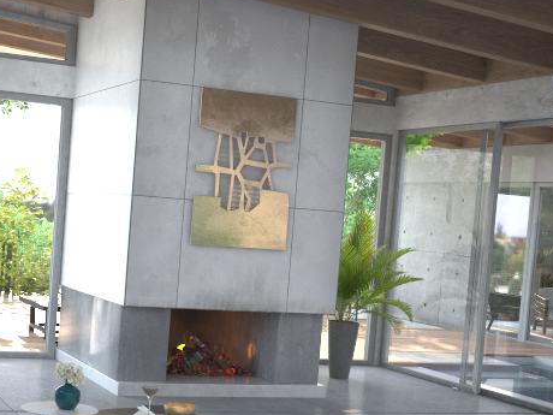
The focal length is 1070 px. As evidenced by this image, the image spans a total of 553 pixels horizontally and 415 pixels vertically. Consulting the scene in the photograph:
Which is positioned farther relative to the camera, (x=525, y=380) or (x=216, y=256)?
(x=525, y=380)

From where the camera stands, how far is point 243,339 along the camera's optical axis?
10.4 m

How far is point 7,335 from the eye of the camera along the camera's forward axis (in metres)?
10.6

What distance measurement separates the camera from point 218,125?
363 inches

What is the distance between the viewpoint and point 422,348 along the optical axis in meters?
11.8

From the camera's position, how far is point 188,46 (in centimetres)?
914

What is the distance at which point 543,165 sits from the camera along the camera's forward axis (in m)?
10.4

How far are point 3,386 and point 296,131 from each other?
341cm

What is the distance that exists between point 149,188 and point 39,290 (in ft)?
7.98

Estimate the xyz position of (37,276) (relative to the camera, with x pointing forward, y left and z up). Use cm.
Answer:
(1075, 245, -70)

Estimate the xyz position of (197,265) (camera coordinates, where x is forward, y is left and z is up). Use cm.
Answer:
(922, 68, -50)

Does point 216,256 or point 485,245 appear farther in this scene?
point 485,245

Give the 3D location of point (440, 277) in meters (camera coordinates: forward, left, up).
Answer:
(11.60, -1.74, -0.75)

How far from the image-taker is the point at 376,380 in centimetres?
1124

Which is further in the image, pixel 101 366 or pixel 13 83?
pixel 13 83

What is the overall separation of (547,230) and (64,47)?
5075mm

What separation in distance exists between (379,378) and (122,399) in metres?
3.61

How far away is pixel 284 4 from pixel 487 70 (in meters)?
2.98

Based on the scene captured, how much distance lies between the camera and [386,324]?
40.8 feet

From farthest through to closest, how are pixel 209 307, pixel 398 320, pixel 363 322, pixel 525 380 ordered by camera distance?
pixel 363 322, pixel 398 320, pixel 525 380, pixel 209 307

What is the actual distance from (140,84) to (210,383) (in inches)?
105

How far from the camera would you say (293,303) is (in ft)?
31.6

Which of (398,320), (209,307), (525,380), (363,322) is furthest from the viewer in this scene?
(363,322)
